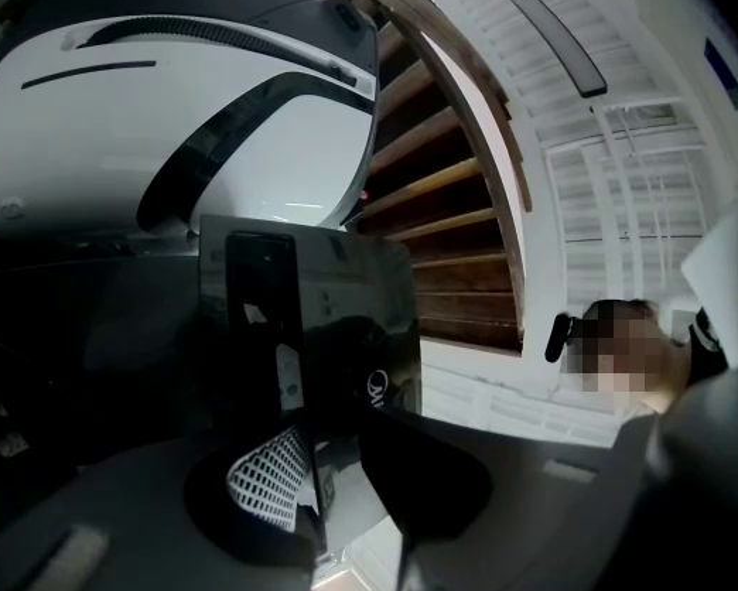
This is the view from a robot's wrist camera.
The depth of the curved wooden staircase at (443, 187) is 127 cm.
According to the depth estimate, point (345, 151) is 40 cm from the camera.
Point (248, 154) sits 29 cm from the camera.
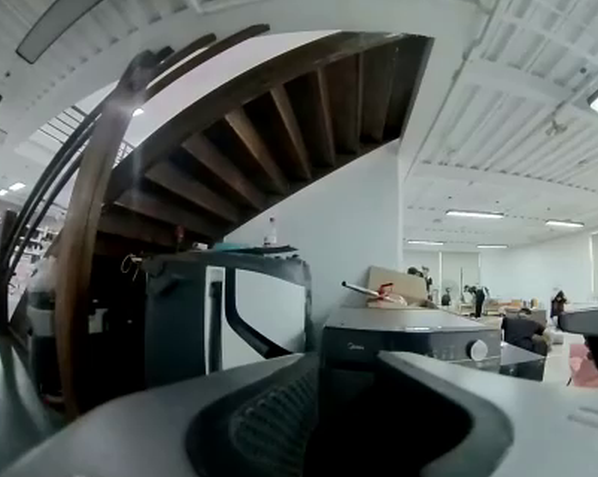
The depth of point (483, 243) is 423 cm.
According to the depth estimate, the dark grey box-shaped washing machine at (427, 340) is 56 cm from the camera.
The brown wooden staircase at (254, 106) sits 128 cm from the camera.
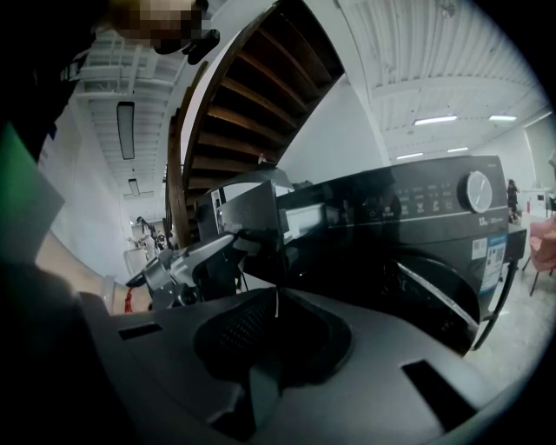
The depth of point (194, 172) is 129 cm.
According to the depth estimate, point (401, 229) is 17 cm from the camera.
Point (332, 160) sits 157 cm from the camera.
